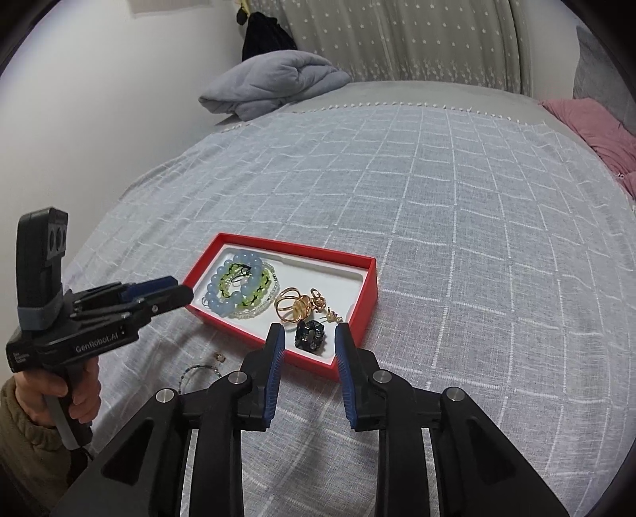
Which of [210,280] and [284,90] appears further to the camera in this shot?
[284,90]

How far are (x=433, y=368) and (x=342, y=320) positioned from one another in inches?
3.55

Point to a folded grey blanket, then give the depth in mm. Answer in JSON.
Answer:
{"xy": [274, 80], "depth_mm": 807}

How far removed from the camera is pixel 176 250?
381 mm

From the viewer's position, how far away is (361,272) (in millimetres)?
204

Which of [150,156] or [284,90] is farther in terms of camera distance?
[150,156]

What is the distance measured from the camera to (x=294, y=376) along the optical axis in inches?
8.03

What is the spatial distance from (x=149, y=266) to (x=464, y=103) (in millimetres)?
1019

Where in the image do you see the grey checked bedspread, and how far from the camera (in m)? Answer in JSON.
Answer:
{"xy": [456, 198], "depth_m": 0.290}

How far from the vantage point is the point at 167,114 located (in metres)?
1.12

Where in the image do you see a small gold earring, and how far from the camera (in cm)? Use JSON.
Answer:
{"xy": [220, 356], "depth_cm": 23.1}

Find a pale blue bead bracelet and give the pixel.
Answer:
(223, 304)

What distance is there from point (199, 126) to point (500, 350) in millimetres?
1792

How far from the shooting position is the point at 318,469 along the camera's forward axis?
0.477ft

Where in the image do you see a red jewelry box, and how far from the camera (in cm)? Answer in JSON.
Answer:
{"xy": [367, 294], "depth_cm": 19.2}

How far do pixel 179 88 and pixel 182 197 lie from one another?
1336 millimetres

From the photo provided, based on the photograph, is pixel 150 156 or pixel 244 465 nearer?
pixel 244 465

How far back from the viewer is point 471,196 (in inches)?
11.27

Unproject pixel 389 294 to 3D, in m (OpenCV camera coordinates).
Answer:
(0.079, 0.026, 0.232)

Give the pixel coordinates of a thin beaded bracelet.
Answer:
(190,370)

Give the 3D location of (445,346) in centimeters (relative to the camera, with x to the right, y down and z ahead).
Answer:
(11.8, 6.8, 18.2)

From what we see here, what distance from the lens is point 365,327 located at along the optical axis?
209mm

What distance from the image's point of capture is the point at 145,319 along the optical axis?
146mm
